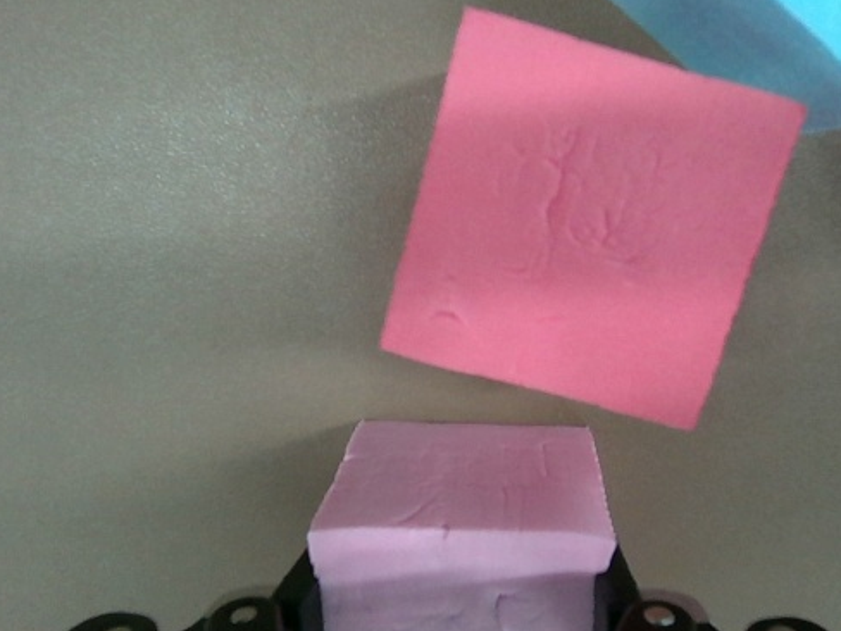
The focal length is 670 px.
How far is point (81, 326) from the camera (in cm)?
17.6
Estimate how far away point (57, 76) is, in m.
0.162
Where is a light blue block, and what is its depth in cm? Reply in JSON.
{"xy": [838, 7], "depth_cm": 10.8}
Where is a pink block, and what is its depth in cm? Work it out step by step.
Position in the image: (600, 183)
Opposite edges: (540, 388), (636, 57)
Size in the image = √((636 - 540)² + (388 - 57)²) = 345 px
Physical size ≈ 5.8 cm
Depth = focal length × physical size / size in the image = 670 × 5.8 / 345 = 11.3 cm
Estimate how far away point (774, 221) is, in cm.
17.4
